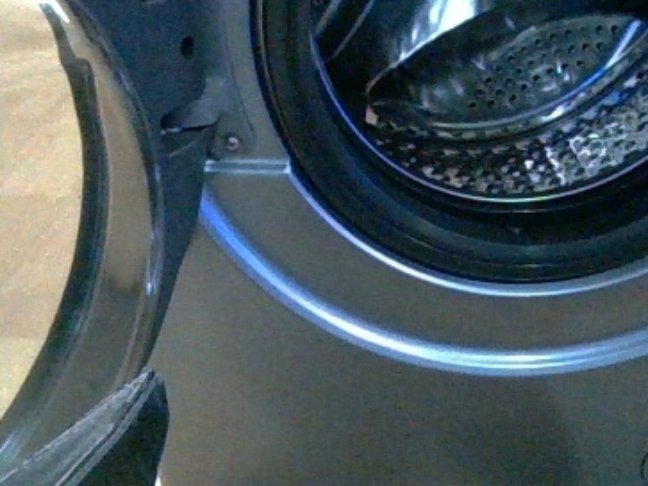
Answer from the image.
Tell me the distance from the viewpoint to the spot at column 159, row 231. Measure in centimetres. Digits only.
32
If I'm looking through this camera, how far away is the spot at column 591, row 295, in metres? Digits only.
0.52
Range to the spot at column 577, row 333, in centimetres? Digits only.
54
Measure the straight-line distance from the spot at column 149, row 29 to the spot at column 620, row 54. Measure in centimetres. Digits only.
68
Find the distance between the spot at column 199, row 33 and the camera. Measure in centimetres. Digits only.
42
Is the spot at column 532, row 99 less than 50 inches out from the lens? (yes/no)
Yes
